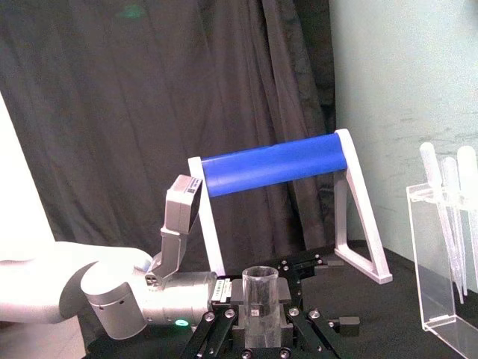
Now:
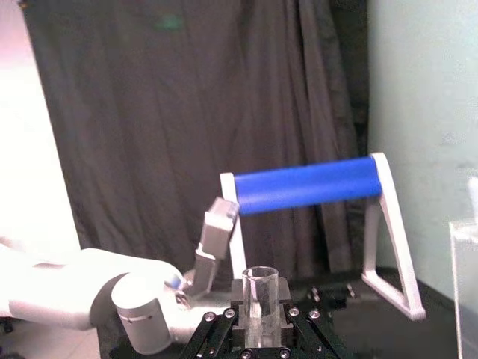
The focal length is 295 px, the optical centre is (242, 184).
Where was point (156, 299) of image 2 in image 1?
[126, 283]
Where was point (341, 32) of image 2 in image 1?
[304, 15]
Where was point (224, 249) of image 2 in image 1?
[188, 224]
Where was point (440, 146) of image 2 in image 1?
[402, 123]
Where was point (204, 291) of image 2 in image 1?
[173, 270]
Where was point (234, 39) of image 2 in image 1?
[198, 25]
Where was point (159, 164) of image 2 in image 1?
[130, 158]
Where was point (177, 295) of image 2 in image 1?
[147, 277]
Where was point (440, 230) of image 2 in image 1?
[406, 203]
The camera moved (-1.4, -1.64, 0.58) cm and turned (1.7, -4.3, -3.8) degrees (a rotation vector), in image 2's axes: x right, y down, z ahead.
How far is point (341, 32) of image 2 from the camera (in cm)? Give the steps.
Match in image 1: (304, 15)
Lens distortion: small
Without the rotation = (304, 15) rotated by (-1.7, 4.3, 3.8) degrees = (337, 28)
Disparity in x = 337 - 341 = -4 px, too small to triangulate
Estimated depth: about 105.3 cm
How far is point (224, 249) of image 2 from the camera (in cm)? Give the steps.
Match in image 1: (188, 224)
Lens distortion: small
Without the rotation = (188, 224) rotated by (-1.7, 4.3, 3.8) degrees = (208, 230)
Disparity in y = 230 - 249 = -19 px
Pixels from centre = 230 - 184 = 46 px
Depth = (focal length * move down - pixels from centre * move ahead) / disparity = (295 * (-1.64) - 46 * 0.58) / (-19) = (-483.8 - 26.68) / (-19) = -510.48 / (-19) = 26.9 cm
